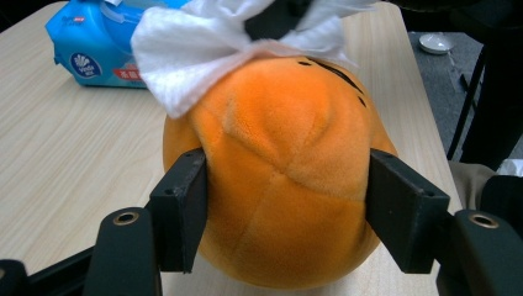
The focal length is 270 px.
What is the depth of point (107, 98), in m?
0.29
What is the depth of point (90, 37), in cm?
25.5
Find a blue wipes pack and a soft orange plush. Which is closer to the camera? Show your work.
Blue wipes pack: at (91, 27), depth ≈ 25.6 cm
Soft orange plush: at (284, 125), depth ≈ 7.8 cm
Depths: 7.8 < 25.6
Answer: soft orange plush
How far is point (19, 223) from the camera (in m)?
0.20
